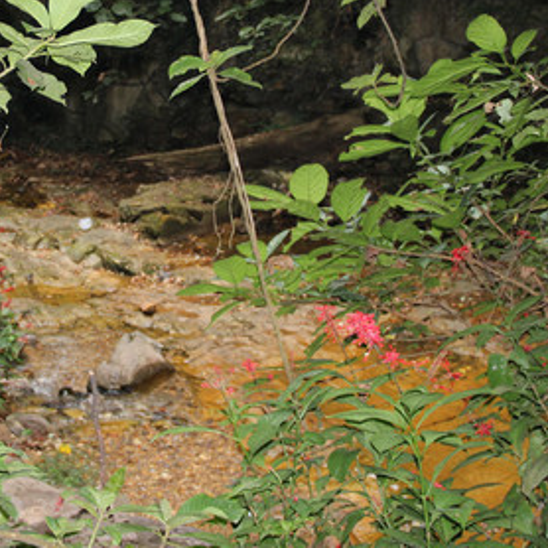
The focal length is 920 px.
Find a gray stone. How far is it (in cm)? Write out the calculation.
Location: (133, 363)
Edge pixels: (97, 379), (160, 347)
Apparent size = sqrt((160 - 97)**2 + (379 - 347)**2) = 71 px
Physical size ~ 29.6 cm
Depth = focal length * physical size / apparent size = 920 * 29.6 / 71 = 383.5 cm
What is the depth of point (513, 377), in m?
1.668
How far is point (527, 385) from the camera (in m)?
1.652
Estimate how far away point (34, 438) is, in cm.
327.8
